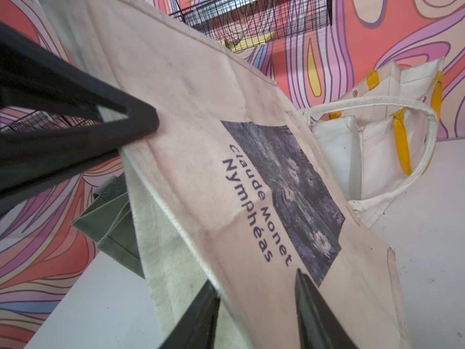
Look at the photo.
Operator: How far does the hand need to go straight ahead to be even with the yellow-handled bag at pixel (382, 145)?
Robot: Close to 28.5 centimetres.
Operator: The yellow-handled bag at pixel (382, 145) on the left side of the tool? Yes or no?
Robot: No
